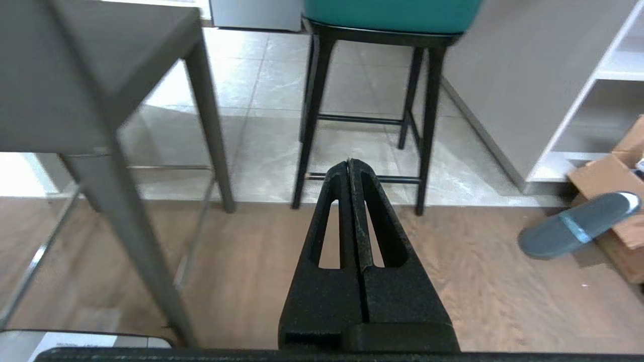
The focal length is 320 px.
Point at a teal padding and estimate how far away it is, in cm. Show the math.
Pixel: (439, 16)
Opposite edges: (305, 16), (474, 16)
Size in the image = 474 - 305 = 169 px
Physical size ≈ 34.9 cm
Distance from the camera = focal length · physical size / size in the image = 320 · 34.9 / 169 = 66.1 cm
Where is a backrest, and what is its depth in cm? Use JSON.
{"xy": [50, 122], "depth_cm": 30.4}
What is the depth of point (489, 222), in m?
1.021
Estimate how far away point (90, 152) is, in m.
0.332
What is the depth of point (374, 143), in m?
1.331
